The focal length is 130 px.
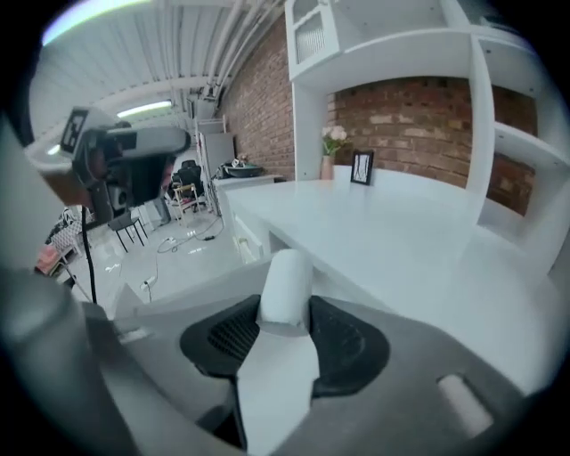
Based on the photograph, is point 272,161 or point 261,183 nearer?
point 261,183

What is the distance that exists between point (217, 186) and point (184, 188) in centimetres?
147.1

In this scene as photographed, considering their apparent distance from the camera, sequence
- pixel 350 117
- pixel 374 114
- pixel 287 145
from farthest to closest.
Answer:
pixel 287 145 → pixel 350 117 → pixel 374 114

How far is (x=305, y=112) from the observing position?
0.58 m

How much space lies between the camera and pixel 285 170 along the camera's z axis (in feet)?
4.33

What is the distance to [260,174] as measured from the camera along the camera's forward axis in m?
1.39

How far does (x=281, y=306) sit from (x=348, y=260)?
0.10 m

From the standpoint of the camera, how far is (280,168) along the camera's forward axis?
1.39 metres

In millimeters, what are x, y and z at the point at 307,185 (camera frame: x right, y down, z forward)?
(99, -188, 585)

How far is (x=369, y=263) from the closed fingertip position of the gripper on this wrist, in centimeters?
10.7

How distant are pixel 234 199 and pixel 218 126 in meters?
3.46

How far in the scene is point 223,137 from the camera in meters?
2.12

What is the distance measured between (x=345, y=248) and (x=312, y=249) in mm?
43

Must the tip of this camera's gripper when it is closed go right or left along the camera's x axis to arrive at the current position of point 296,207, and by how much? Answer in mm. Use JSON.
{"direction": "right", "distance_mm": 32}

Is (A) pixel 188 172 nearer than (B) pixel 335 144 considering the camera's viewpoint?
No

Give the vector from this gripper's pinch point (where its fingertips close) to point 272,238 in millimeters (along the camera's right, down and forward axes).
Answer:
(-16, -33, 138)

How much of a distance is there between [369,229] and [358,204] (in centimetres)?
14.4

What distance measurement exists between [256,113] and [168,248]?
7.021ft

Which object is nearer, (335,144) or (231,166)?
(335,144)

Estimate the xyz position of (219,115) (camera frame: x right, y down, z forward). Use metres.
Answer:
(-1.874, -3.190, 2.945)

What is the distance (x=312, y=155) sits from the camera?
2.305 feet

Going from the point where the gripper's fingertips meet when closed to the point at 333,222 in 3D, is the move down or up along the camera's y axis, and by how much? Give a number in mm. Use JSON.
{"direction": "up", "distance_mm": 63}

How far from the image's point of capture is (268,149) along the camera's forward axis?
1460 millimetres

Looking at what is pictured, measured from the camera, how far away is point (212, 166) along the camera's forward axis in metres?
2.15

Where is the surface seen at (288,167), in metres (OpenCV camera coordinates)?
(0.025, -0.592, 1.270)

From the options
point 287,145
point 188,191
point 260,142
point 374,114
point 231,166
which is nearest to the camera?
point 374,114

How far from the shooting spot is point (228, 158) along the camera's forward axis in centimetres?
230.6
